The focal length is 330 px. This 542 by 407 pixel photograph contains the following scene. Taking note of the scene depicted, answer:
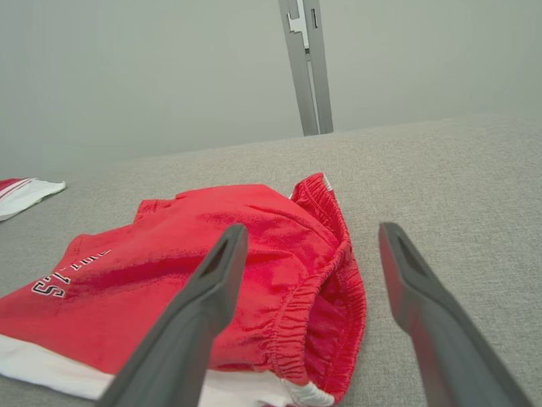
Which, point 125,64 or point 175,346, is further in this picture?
point 125,64

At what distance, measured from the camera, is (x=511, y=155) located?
0.33m

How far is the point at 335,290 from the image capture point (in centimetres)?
21.6

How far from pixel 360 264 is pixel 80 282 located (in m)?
0.21

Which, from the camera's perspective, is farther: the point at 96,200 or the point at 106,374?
the point at 96,200

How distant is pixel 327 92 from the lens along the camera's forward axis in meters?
0.73

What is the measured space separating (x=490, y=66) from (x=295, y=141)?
495 millimetres

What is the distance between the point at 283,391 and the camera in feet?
0.56

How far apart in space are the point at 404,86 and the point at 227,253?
728 mm

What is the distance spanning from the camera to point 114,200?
1.401 feet

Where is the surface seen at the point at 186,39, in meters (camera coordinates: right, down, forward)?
(-0.178, -0.347, 0.717)

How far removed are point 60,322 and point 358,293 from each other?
0.729 feet

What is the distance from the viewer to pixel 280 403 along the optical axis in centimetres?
17.0

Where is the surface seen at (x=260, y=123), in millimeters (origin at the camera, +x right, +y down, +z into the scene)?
(-22, -192, 796)

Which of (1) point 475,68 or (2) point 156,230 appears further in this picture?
(1) point 475,68

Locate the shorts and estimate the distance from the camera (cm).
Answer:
(173, 269), 25.2 cm

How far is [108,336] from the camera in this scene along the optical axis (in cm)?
24.3

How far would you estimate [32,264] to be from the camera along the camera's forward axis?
354mm
